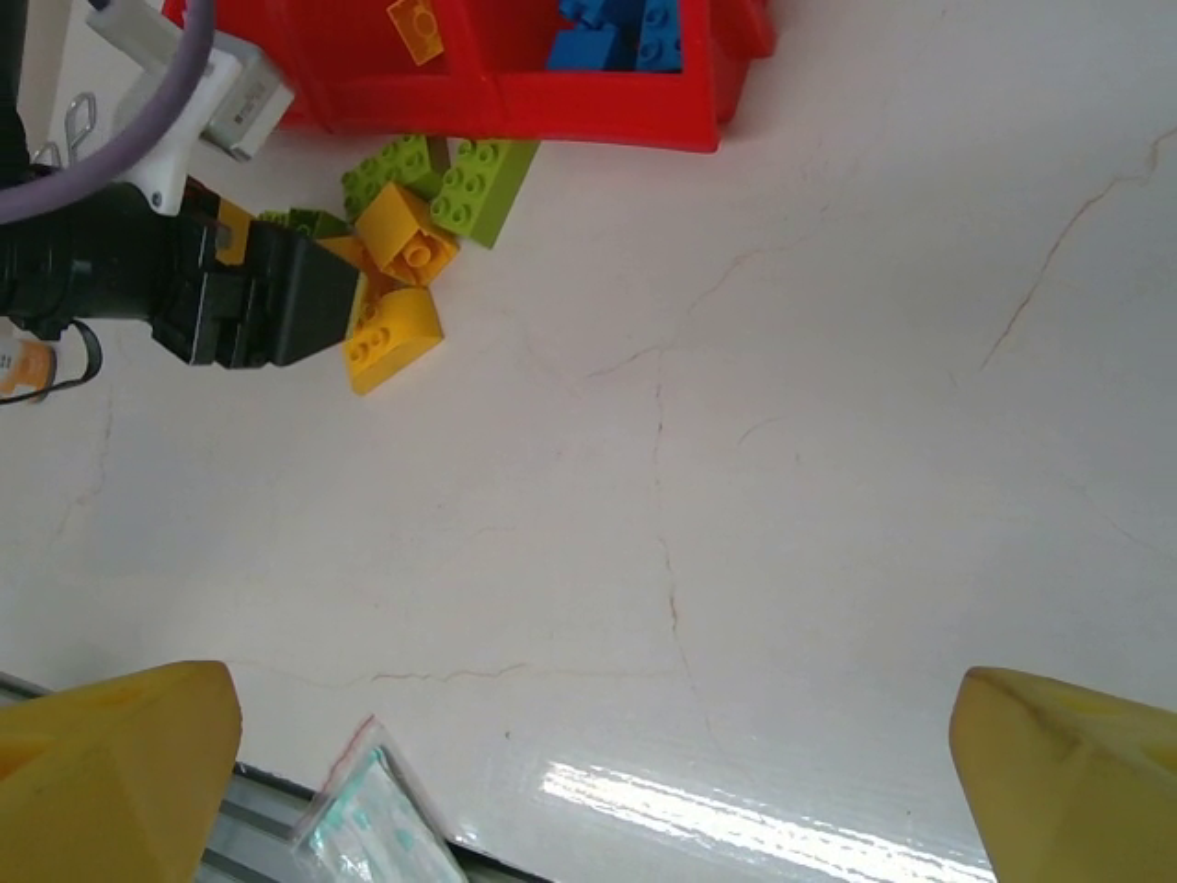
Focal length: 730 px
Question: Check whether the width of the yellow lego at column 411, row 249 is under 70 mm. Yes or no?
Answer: Yes

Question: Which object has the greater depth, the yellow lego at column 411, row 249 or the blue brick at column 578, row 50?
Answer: The yellow lego

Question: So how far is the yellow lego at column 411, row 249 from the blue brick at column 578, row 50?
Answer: 125 mm

